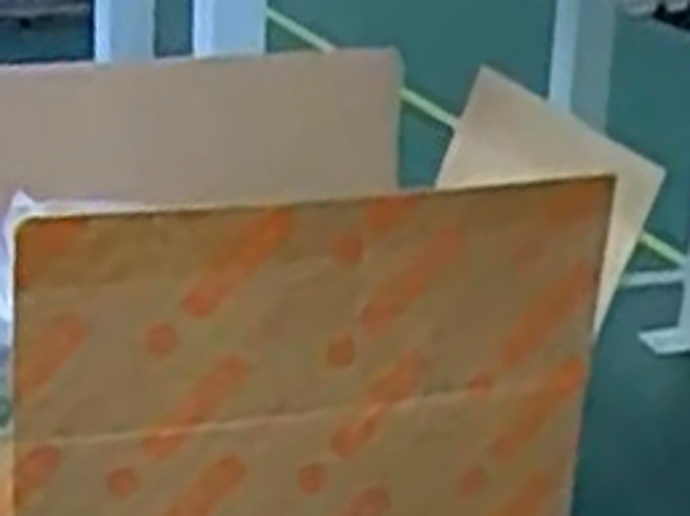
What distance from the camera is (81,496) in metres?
0.76

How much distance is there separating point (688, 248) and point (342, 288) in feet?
1.50

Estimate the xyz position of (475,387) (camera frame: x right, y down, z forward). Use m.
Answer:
(0.056, 0.056, 0.801)

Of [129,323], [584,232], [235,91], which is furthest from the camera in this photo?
[235,91]

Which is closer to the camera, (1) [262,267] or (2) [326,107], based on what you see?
(1) [262,267]

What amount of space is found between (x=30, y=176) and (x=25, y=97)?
0.06 m

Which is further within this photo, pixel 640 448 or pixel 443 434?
pixel 640 448

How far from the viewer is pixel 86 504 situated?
0.76 metres

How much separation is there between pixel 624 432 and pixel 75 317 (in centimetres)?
38.5

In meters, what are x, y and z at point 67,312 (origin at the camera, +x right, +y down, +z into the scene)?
(-0.108, 0.021, 0.716)

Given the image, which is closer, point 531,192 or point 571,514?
point 531,192

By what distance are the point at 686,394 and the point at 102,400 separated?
455 millimetres

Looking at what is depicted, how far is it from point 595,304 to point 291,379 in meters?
0.14

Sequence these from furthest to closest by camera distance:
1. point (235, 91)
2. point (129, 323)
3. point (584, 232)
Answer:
1. point (235, 91)
2. point (584, 232)
3. point (129, 323)

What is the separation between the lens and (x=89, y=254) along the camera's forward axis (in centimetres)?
71.5

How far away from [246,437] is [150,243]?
105mm

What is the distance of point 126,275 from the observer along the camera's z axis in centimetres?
71.5

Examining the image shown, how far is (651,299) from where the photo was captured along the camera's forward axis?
46.38 inches

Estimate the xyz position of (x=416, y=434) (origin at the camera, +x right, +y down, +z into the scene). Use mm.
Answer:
(31, 77, 801)

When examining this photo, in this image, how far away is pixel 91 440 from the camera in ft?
2.44

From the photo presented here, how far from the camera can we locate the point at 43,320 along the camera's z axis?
0.72 metres

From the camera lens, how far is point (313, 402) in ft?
2.54

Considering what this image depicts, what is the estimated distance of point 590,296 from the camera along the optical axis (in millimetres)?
812
